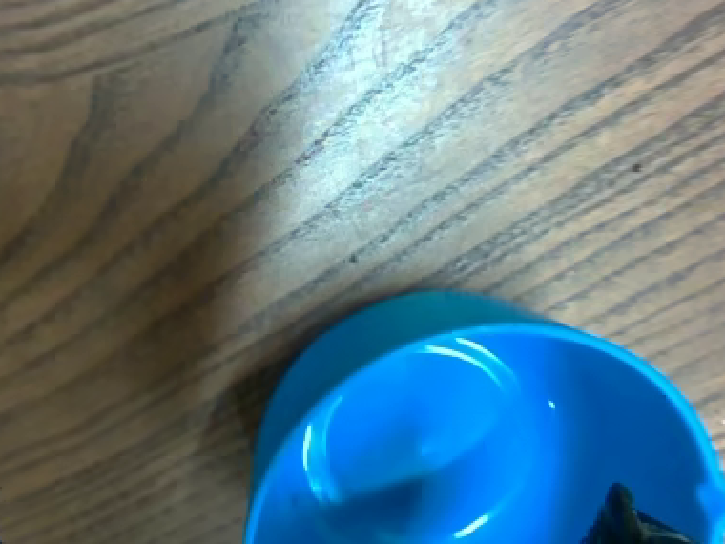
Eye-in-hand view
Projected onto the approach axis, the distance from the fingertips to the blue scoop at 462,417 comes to 5.6 cm.
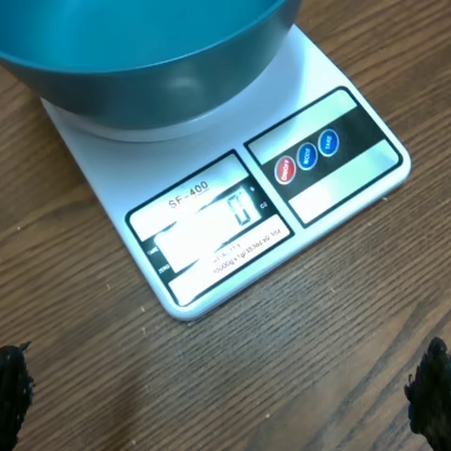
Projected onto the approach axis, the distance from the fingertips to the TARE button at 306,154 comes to 14.1 cm.
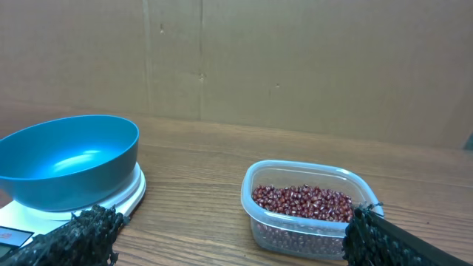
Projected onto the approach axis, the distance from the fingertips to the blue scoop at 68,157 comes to 24.4 cm.
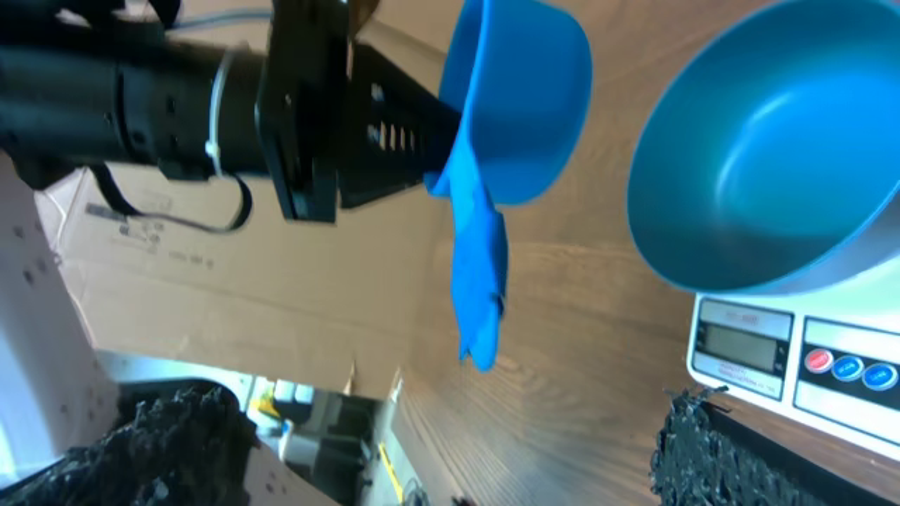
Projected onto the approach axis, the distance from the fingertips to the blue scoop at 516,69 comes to 9.3 cm.
